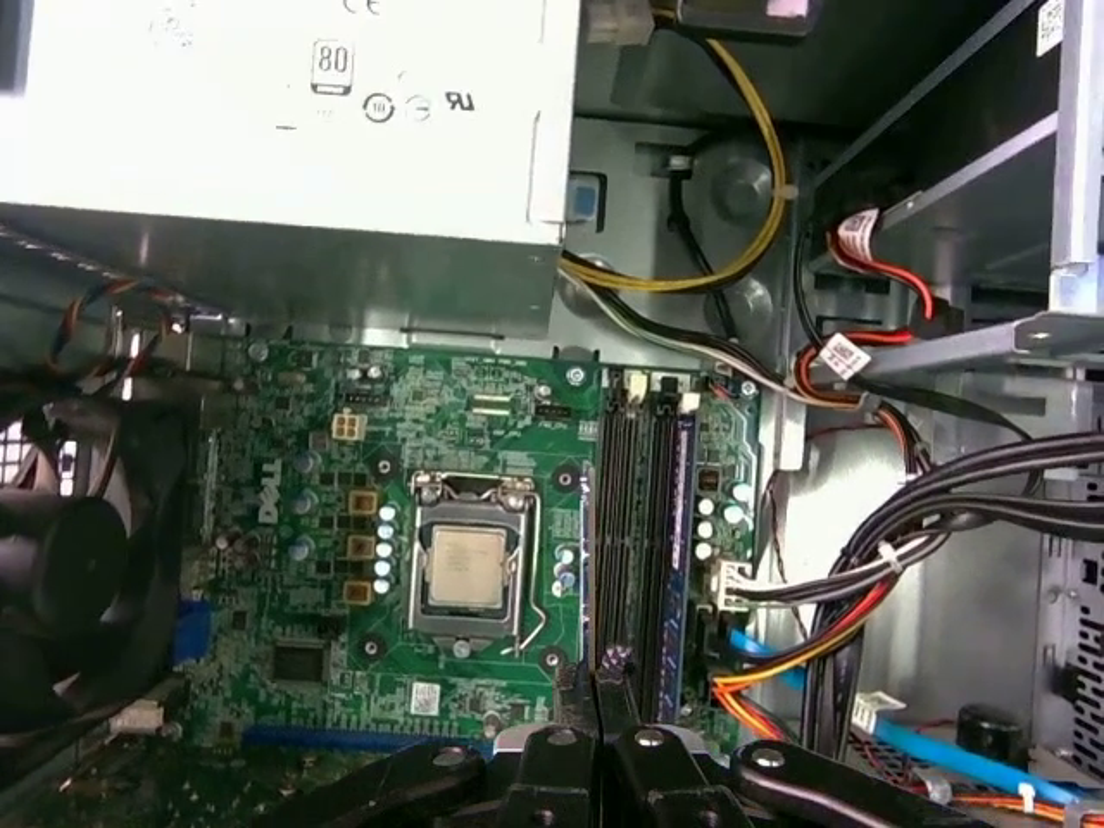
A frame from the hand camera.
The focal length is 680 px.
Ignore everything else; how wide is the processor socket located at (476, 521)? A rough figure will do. 2 inches
